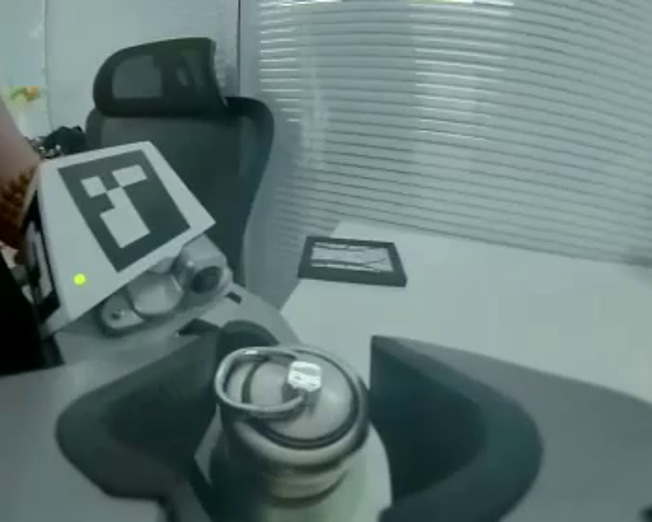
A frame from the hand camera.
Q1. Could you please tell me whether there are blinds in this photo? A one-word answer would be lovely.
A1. Yes

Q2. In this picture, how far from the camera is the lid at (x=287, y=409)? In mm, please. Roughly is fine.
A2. Approximately 86 millimeters.

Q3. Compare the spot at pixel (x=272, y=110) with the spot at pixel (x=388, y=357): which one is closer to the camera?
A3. The spot at pixel (x=388, y=357).

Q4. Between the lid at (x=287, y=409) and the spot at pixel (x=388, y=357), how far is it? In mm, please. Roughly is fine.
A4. Approximately 35 millimeters.

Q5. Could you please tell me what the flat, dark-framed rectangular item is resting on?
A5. The dark-framed rectangular item is on the white table.

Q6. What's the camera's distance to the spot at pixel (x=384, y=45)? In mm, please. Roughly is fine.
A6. Approximately 421 millimeters.

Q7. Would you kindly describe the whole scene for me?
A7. A cylindrical container with a metallic top and a wire loop stands between the dark jaws of a gripper. Behind it are a white surface, an office chair with a headrest, and a wall of horizontal blinds. On the left, a panel with a black-and-white square marker is attached to the device, and part of a person's arm is at the edge.

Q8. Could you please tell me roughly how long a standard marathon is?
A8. About 42.2 kilometres

